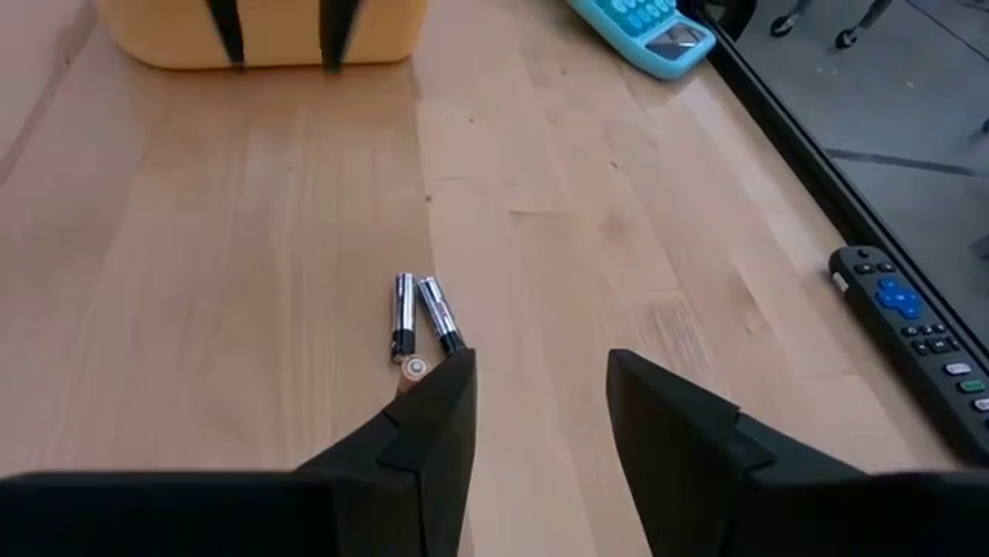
How far are the gripper fingertips from the black remote @ [946, 378] in inches?
11 inches
How far are the gripper fingertips from the yellow bin @ [163, 30] in inches?
11 inches
